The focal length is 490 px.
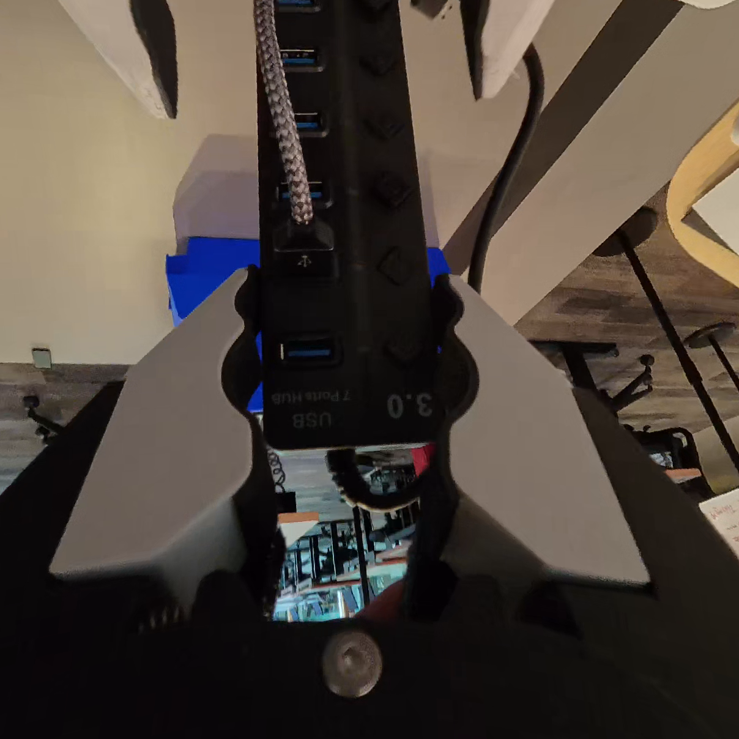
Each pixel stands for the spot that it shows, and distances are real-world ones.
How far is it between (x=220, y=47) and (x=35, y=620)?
0.353 meters

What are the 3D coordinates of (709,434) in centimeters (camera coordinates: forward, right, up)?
(496.8, 324.2, -56.2)

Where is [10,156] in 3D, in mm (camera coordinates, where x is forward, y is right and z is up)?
(351, -277, 166)

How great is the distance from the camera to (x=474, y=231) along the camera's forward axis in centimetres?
52.0

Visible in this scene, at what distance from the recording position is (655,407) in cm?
393.9

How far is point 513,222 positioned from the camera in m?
0.517

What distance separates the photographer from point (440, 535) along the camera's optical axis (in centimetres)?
8.0

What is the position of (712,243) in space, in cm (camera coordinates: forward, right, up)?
(27.2, 18.6, 7.2)

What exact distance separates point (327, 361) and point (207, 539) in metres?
0.060

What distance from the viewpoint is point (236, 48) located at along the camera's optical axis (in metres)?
0.306

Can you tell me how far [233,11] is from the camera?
286 mm

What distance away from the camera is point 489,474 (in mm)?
77

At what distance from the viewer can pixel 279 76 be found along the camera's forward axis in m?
0.110

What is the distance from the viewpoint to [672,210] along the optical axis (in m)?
0.274
